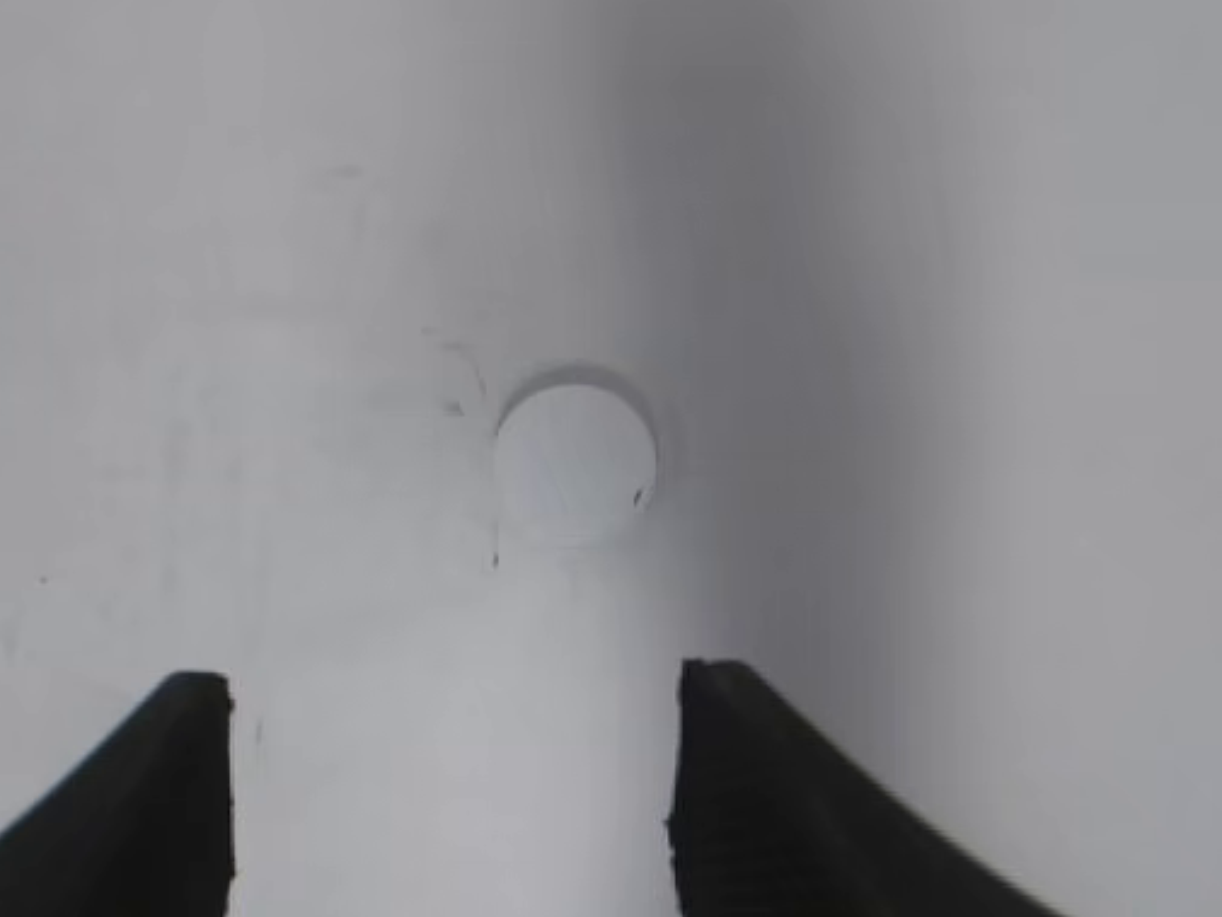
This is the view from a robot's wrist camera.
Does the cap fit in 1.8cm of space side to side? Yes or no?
No

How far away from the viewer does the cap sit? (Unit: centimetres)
27.8

